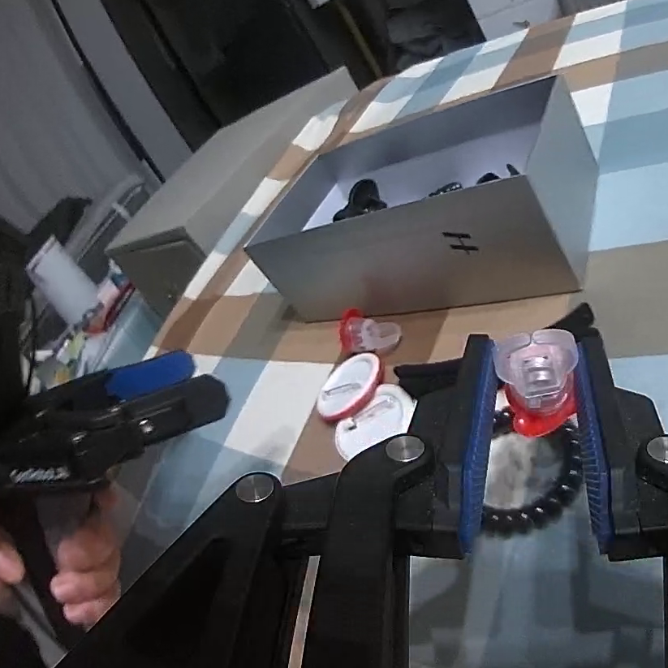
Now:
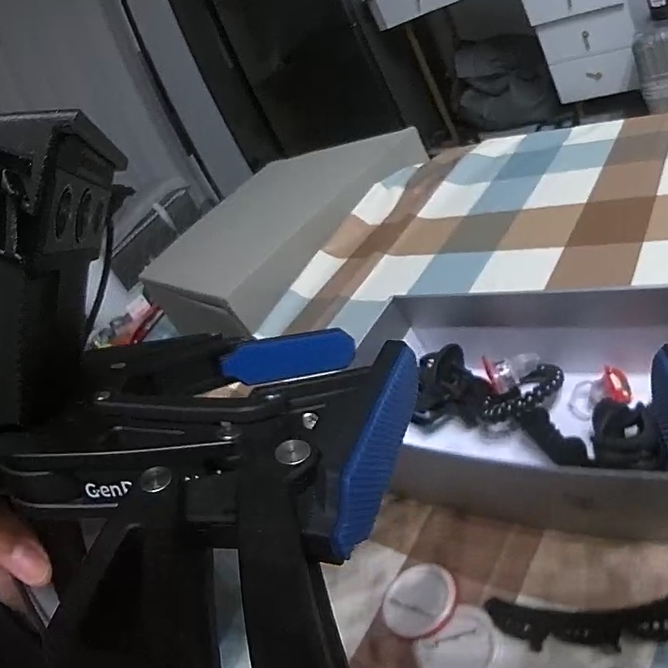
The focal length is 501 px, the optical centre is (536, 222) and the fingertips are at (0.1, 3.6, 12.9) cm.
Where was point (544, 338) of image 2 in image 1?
[443, 157]
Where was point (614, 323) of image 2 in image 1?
[495, 130]
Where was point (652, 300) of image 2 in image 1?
[519, 101]
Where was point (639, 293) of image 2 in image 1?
[507, 96]
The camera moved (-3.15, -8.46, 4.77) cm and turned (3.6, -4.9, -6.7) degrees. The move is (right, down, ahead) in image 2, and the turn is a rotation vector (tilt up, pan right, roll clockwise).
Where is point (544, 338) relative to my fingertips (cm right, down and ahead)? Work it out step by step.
Match in image 1: (443, 157)
Lens distortion: small
Corrected for the turn = (443, 157) rotated by (-3.6, 4.9, 6.7) degrees = (493, 182)
Parallax in y = 182 − 338 = -156 px
Pixels from centre = 182 − 222 = -40 px
Depth = (focal length × move down − pixels from centre × move ahead) ÷ parallax = (501 × (-8.46) − (-40) × 4.77) ÷ (-156) = (-4238.46 − (-190.8)) ÷ (-156) = -4047.66 ÷ (-156) = 25.9 cm
Right of the camera = (x − centre x) × depth ÷ focal length = (544 − 536) × 25.9 ÷ 501 = 0.4 cm
Down from the camera = (y − centre y) × depth ÷ focal length = (338 − 222) × 25.9 ÷ 501 = 6.0 cm
From the fingertips = (right, down, depth) − fingertips = (0.4, 6.0, 25.9) − (0.1, 3.6, 12.9) = (0.3, 2.4, 13.0) cm
Between the fingers? no
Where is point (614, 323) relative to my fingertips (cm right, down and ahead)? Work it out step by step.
Match in image 1: (495, 130)
Lens distortion: small
Corrected for the turn = (495, 130) rotated by (-3.6, 4.9, 6.7) degrees = (547, 161)
Parallax in y = 161 − 323 = -162 px
Pixels from centre = 161 − 222 = -61 px
Depth = (focal length × move down − pixels from centre × move ahead) ÷ parallax = (501 × (-8.46) − (-61) × 4.77) ÷ (-162) = (-4238.46 − (-290.97)) ÷ (-162) = -3947.49 ÷ (-162) = 24.4 cm
Right of the camera = (x − centre x) × depth ÷ focal length = (614 − 536) × 24.4 ÷ 501 = 3.8 cm
Down from the camera = (y − centre y) × depth ÷ focal length = (323 − 222) × 24.4 ÷ 501 = 4.9 cm
From the fingertips = (right, down, depth) − fingertips = (3.8, 4.9, 24.4) − (0.1, 3.6, 12.9) = (3.7, 1.3, 11.5) cm
Between the fingers? no
